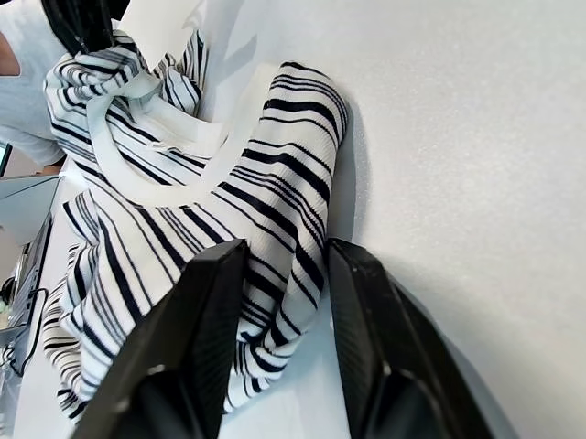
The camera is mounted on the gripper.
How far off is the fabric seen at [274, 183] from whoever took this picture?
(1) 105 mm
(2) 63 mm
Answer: (1) 105 mm
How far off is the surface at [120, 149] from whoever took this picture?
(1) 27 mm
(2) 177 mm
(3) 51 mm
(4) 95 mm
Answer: (2) 177 mm
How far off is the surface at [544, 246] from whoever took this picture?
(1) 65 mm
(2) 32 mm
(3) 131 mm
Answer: (1) 65 mm
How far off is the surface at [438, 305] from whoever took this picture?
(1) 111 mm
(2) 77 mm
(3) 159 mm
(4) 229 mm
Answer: (2) 77 mm
